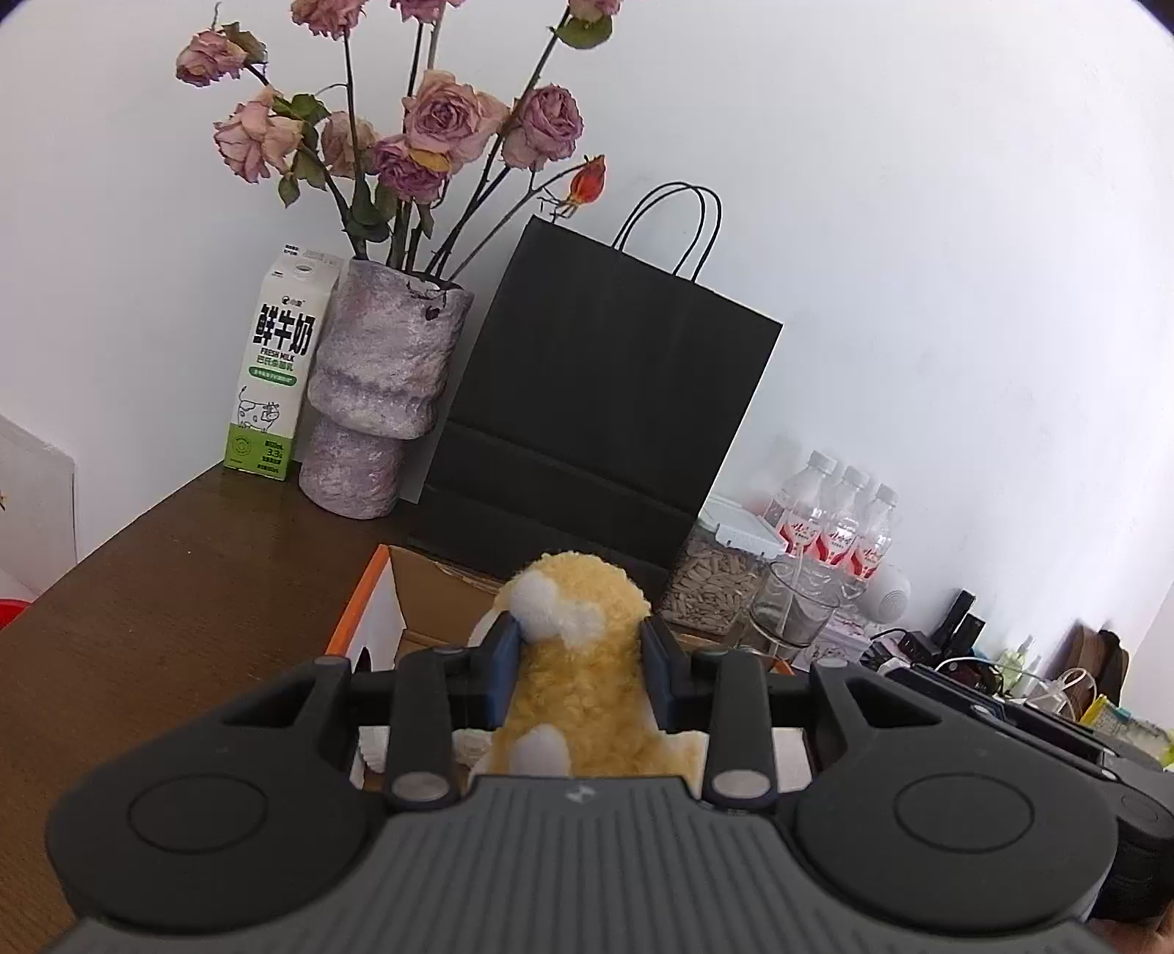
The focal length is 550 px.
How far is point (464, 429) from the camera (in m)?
0.493
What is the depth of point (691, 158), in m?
0.521
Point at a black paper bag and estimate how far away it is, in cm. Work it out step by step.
Location: (610, 412)
Opposite edges: (462, 376), (712, 482)
Span in the image = √((712 − 462)² + (482 − 376)²) = 272 px
Actual span ≈ 25.4 cm
Depth = focal length × actual span / span in the image = 550 × 25.4 / 272 = 51.4 cm
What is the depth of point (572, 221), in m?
0.535
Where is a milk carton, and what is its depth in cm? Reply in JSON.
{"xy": [276, 375], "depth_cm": 47.1}
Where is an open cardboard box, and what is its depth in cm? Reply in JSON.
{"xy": [382, 602], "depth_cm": 33.2}
